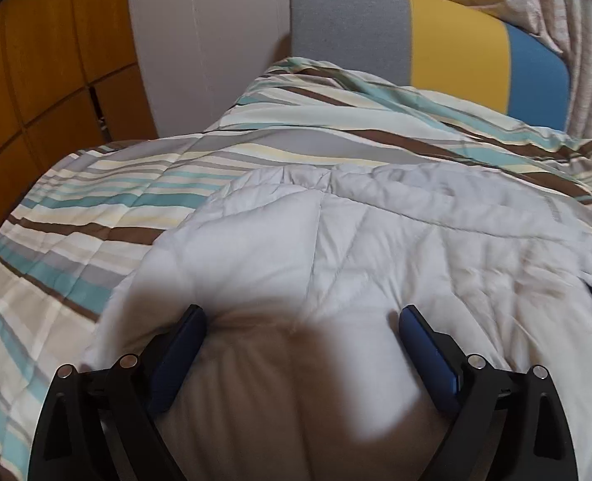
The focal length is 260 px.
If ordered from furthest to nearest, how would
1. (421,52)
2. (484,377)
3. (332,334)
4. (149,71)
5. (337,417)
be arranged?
(149,71)
(421,52)
(332,334)
(337,417)
(484,377)

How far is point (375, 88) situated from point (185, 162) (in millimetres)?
587

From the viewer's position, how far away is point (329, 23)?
0.573 meters

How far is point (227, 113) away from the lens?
44.7 centimetres

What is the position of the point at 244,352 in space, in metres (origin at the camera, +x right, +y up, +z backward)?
(-0.022, -0.047, -0.099)

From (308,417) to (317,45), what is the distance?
0.858 meters

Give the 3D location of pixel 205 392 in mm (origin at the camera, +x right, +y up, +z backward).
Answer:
(-36, -60, -84)

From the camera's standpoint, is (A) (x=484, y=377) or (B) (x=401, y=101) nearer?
(A) (x=484, y=377)

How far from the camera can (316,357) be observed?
9.3cm

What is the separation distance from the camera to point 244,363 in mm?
95

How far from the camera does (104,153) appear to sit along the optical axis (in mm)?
358

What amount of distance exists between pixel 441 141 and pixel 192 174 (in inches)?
14.65

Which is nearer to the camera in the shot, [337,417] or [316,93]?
[337,417]

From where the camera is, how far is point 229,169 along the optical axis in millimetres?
258

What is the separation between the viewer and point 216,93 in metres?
1.105

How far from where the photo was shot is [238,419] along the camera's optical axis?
7.8cm

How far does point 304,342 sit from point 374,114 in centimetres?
40.3

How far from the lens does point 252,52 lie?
0.922 metres

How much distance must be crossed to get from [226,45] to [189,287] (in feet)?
4.099

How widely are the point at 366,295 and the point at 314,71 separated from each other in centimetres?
70.9

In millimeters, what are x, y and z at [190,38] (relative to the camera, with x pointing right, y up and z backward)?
(-520, 977, -886)

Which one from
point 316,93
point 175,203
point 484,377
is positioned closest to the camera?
point 484,377

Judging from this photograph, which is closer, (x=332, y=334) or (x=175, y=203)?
(x=332, y=334)
